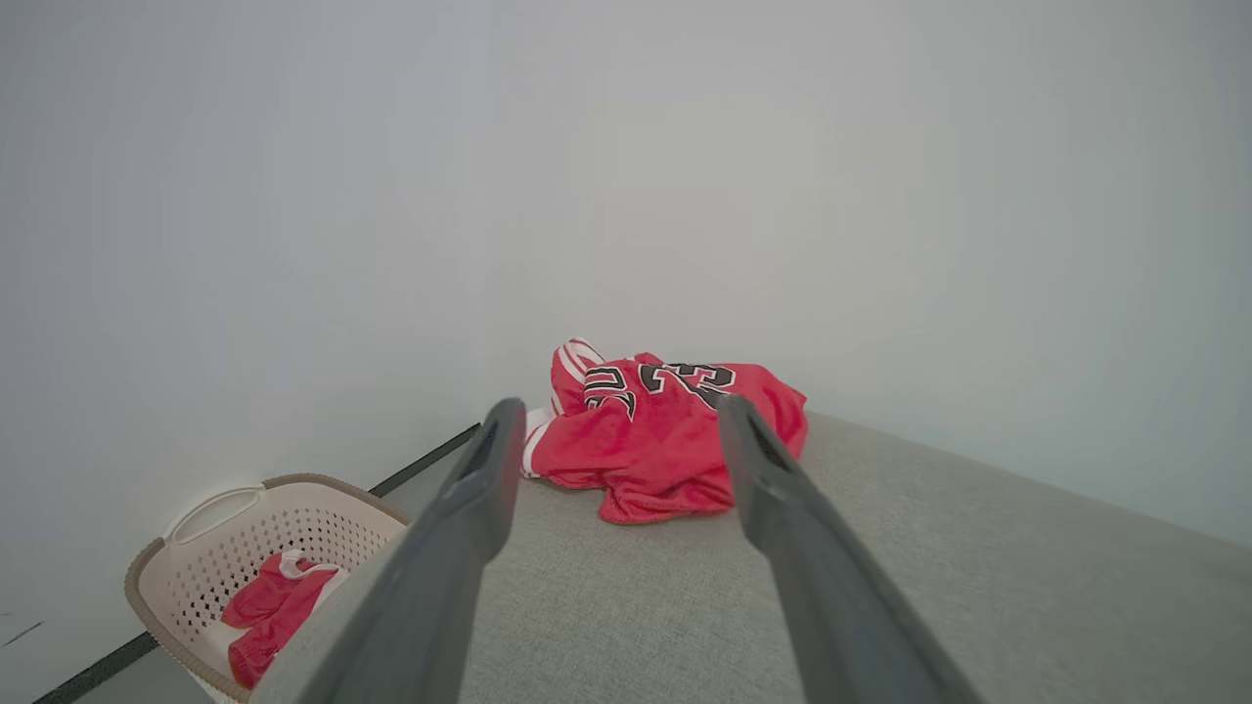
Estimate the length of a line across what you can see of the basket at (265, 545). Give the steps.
Actual size ≈ 27.1 cm
Edge pixels: (170, 653), (328, 476)
Apparent size = √((328 - 170)² + (653 - 476)²) = 237 px
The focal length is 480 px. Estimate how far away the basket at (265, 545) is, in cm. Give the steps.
Depth = focal length · actual size / apparent size = 480 · 27.1 / 237 = 54.9 cm
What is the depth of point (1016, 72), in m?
0.496
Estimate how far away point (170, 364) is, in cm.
53.0
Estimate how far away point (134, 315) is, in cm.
49.1
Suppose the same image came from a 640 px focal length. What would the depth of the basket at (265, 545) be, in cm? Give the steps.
Depth = focal length · actual size / apparent size = 640 · 27.1 / 237 = 73.2 cm
